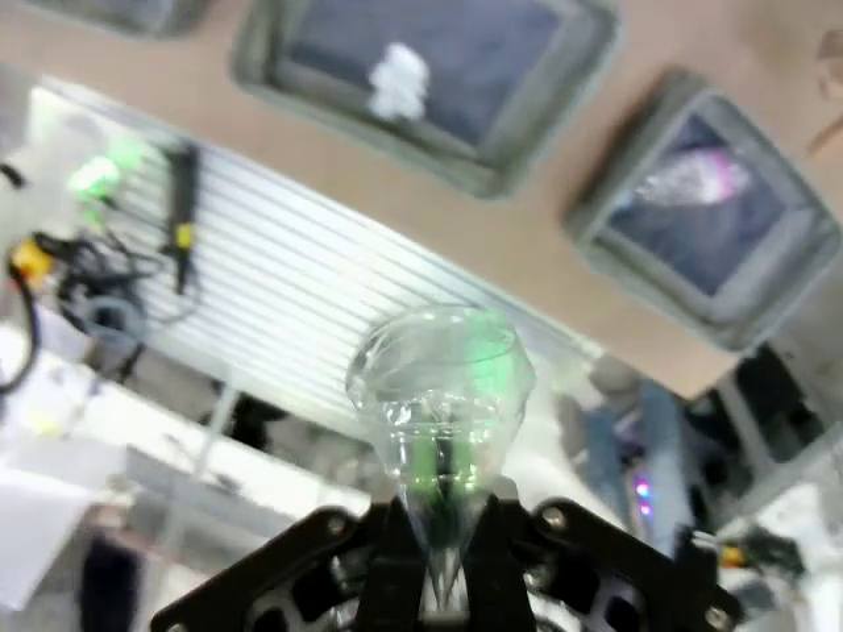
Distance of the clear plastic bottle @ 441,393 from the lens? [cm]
12.3
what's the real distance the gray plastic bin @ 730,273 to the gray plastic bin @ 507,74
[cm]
36.5
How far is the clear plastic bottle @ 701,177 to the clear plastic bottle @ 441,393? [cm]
42.1
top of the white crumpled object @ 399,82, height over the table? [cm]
3.4
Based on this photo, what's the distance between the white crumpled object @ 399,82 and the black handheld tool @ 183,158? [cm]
36.5
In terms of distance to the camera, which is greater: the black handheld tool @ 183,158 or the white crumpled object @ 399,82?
black handheld tool
